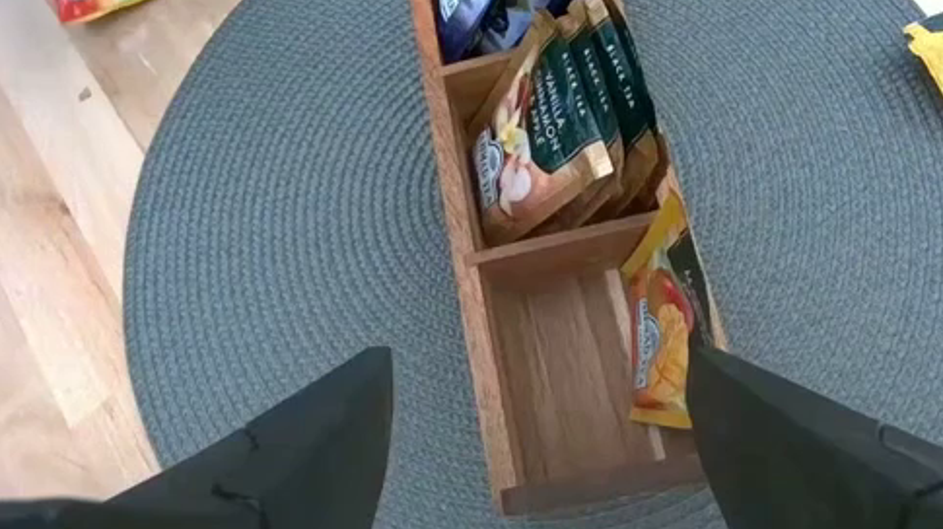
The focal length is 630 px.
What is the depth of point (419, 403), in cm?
25.2
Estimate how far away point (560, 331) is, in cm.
24.0
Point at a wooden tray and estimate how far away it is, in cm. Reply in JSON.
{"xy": [572, 456], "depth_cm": 22.7}
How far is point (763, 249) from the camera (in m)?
0.246
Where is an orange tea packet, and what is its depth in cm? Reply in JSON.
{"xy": [662, 271], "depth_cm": 19.7}
